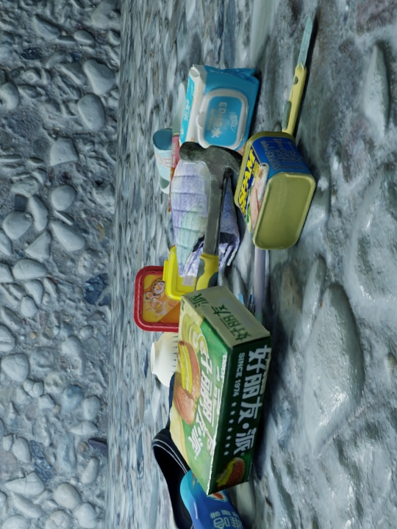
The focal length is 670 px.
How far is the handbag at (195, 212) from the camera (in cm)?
101.3
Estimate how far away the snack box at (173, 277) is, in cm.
110.0
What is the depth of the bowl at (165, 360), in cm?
126.5
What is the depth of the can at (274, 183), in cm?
72.1
